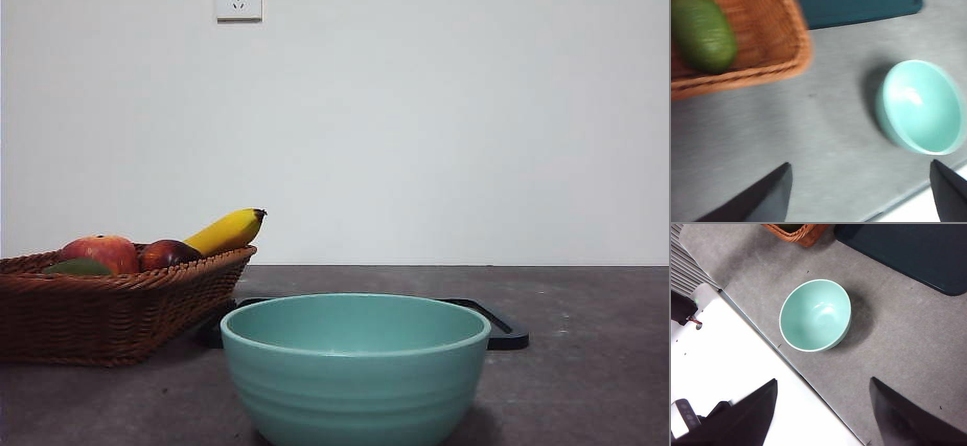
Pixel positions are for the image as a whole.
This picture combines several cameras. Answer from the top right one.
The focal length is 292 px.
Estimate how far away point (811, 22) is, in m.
0.376
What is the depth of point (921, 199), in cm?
37.3
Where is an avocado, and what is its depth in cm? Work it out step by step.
Location: (700, 31)
Edge pixels: (674, 45), (726, 17)
Apparent size = sqrt((726 - 674)^2 + (45 - 17)^2) = 59 px
True size: about 5.1 cm
Distance = focal length * true size / apparent size = 292 * 5.1 / 59 = 25.2 cm
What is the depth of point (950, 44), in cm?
49.6
